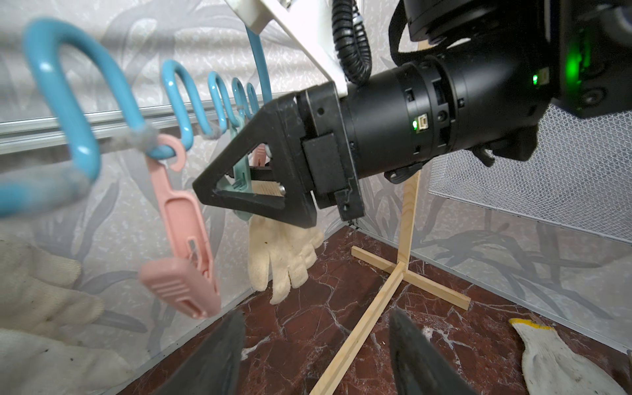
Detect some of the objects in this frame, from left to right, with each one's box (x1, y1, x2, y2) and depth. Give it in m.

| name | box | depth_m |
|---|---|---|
| wooden stand | [310, 171, 470, 395] | 0.321 |
| white work glove | [510, 318, 626, 395] | 0.344 |

